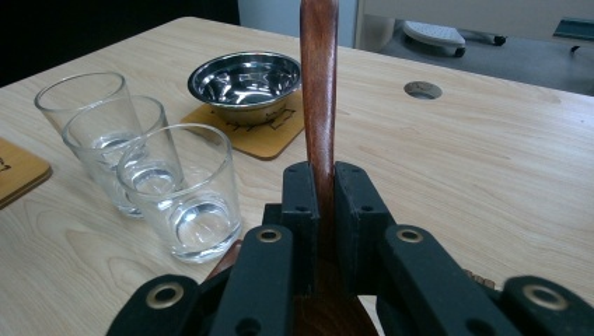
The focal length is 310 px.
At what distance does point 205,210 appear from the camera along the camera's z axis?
0.20 meters

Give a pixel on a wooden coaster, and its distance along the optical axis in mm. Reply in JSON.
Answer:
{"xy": [271, 137], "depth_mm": 340}

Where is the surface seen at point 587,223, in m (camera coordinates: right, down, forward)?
(0.241, 0.046, 0.250)

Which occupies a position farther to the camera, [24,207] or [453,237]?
[24,207]

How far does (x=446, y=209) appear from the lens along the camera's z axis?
265 mm

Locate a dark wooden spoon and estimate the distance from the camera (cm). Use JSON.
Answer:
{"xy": [318, 84], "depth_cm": 10.0}

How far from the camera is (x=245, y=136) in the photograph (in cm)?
34.5

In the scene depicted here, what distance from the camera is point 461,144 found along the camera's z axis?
1.075 ft

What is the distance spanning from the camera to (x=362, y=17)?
1507 mm

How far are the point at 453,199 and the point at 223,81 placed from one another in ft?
0.95

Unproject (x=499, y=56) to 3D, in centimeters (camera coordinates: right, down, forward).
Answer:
(120.8, -66.0, 179.2)

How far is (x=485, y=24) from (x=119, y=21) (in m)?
1.44

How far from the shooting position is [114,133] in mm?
268

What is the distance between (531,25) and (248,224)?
1458 millimetres

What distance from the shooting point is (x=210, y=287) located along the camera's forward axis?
6.5 centimetres

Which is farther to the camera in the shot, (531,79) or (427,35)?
(427,35)

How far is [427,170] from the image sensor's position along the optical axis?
0.30 meters

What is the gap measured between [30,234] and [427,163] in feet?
1.22

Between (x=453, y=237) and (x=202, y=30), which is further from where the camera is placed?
(x=202, y=30)
